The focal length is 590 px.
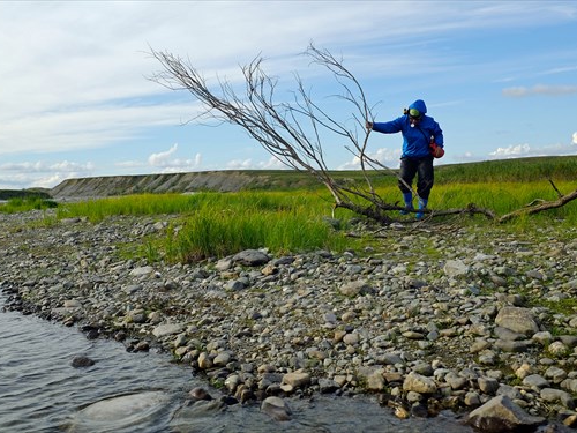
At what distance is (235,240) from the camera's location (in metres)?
10.2

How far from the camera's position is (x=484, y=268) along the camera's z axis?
7254mm

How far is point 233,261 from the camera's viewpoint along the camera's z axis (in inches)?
363

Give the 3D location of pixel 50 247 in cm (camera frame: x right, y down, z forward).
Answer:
(-576, 75, 1423)

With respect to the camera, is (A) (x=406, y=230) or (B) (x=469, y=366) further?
(A) (x=406, y=230)

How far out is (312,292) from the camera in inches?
286

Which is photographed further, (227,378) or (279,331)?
(279,331)

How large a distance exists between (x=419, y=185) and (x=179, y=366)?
7.91m

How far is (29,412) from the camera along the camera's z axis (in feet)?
15.8

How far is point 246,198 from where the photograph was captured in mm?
19030

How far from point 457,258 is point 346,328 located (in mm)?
3207

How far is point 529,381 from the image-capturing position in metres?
4.46

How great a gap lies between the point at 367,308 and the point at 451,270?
58.6 inches

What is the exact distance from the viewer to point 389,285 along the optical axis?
708 cm

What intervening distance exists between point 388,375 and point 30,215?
26.3m

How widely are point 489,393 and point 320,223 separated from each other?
627 cm

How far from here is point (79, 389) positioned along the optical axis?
5.26 m

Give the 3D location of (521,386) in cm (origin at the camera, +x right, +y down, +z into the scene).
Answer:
(177, 129, 446)

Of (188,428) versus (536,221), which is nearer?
(188,428)

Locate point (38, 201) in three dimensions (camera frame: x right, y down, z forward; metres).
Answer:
(-15.06, -0.90, 35.49)

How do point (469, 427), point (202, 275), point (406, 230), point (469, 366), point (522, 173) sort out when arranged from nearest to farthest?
point (469, 427)
point (469, 366)
point (202, 275)
point (406, 230)
point (522, 173)

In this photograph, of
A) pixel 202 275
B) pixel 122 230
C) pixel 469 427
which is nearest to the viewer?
pixel 469 427

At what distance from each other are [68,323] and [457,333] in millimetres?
4846
